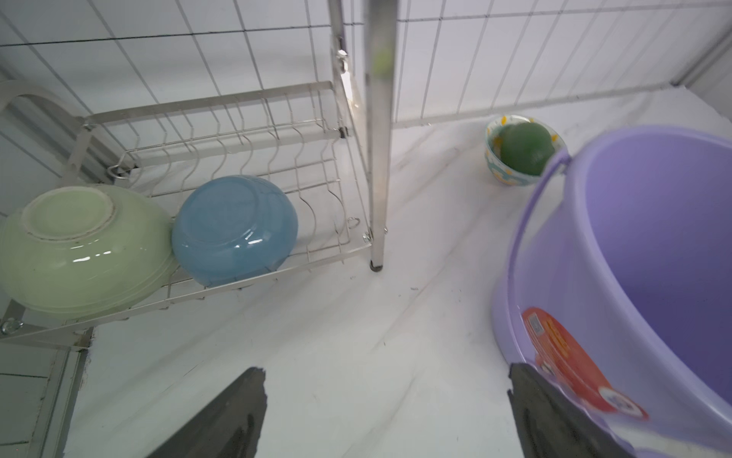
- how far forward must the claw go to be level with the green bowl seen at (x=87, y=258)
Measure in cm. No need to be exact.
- 9cm
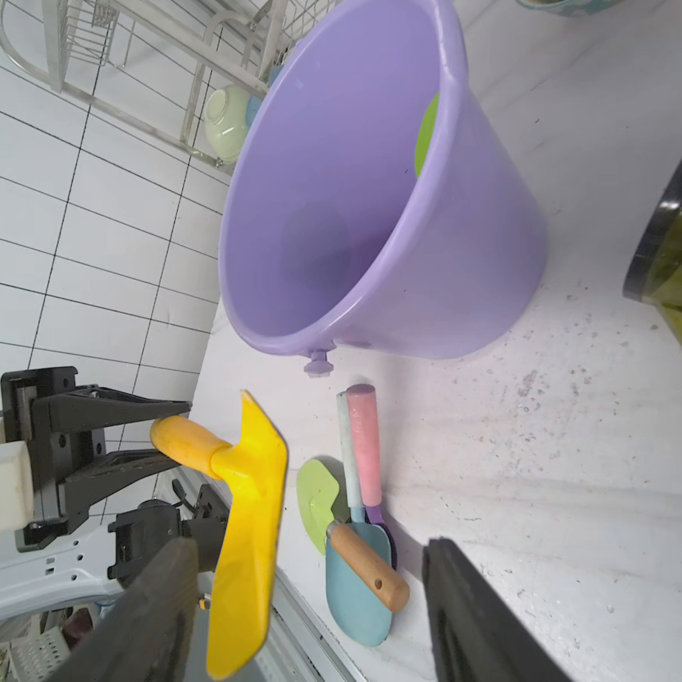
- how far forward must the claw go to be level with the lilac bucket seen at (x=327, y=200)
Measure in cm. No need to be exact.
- 30cm
